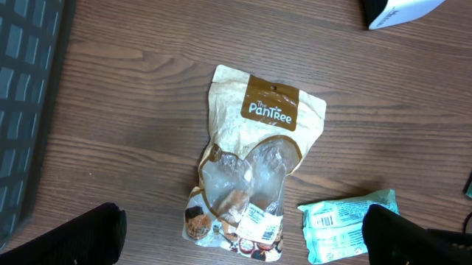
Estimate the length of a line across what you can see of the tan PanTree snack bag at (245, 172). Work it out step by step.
Physical size ≈ 21.3 cm
Edges: (222, 247), (274, 83)
Size in pixels = √((274 - 222)² + (247 - 83)²) = 172 px
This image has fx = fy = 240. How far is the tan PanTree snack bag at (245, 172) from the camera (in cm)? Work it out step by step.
Distance = focal length × physical size / size in pixels = 240 × 21.3 / 172 = 29.7 cm
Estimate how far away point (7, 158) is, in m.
0.22
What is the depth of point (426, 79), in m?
0.34
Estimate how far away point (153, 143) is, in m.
0.31
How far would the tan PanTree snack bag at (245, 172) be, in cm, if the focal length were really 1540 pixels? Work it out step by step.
Distance = focal length × physical size / size in pixels = 1540 × 21.3 / 172 = 190.7 cm
